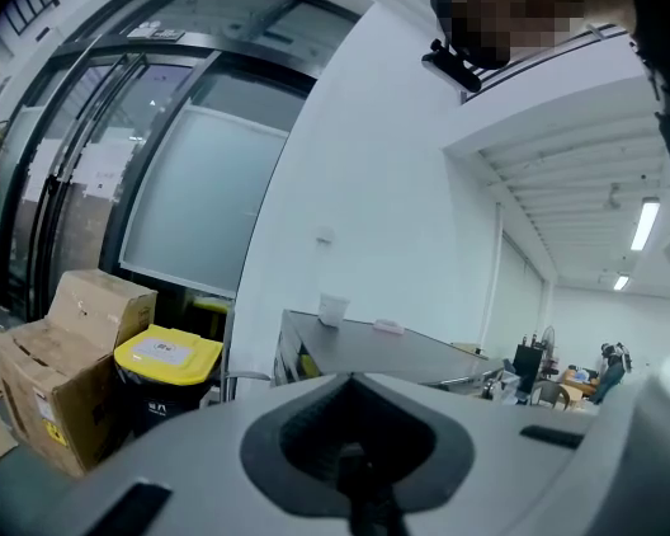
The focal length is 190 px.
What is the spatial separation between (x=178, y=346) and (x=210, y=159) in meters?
1.152

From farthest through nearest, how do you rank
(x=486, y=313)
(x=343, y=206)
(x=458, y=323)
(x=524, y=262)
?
(x=524, y=262), (x=486, y=313), (x=458, y=323), (x=343, y=206)

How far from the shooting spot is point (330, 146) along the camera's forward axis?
1.053 m

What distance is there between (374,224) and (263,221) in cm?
65.2

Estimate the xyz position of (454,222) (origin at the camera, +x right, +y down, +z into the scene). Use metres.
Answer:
(1.022, -0.402, 1.455)

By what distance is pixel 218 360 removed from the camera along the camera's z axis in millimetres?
751

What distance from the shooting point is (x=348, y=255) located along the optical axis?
3.626ft

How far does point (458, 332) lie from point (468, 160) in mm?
1661

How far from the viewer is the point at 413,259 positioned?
50.37 inches

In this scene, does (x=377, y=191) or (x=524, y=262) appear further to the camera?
(x=524, y=262)

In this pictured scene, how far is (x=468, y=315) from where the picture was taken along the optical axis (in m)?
1.577

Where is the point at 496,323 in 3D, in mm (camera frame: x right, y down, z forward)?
(2255, 748, 2088)

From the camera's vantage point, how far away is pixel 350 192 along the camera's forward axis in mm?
1104

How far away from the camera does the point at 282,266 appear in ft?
3.206

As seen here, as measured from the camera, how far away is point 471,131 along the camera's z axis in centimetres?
111.6

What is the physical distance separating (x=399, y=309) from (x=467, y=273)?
34.46 inches

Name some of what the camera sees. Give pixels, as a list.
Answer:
- yellow-lidded bin (170, 356)
- table (385, 353)

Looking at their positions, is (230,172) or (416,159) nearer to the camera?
(230,172)
